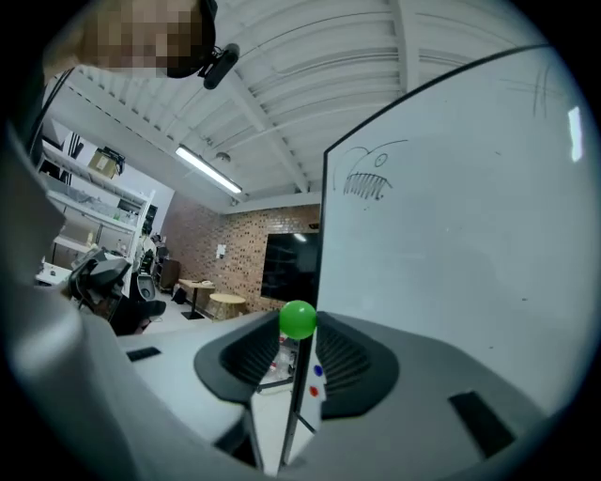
### I want to know how far the spot at (299, 319) is from the camera. Answer in a sentence.
In this image, the depth of the spot at (299, 319) is roughly 0.10 m.

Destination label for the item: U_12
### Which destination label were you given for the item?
The destination label is U_12.

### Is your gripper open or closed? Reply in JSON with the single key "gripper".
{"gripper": "closed"}

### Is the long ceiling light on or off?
on

### Is point (194, 214) more distant from the camera than 7 m?
nope

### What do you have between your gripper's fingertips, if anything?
a round green object

### Say how far the spot at (299, 319) is from point (194, 214). Answer in a sentence.
A straight line from the spot at (299, 319) to point (194, 214) would be 5.23 m long.

### How far from the camera would you say point (255, 271) is? Answer in a sentence.
The estimated depth of point (255, 271) from the camera is 2.50 m.

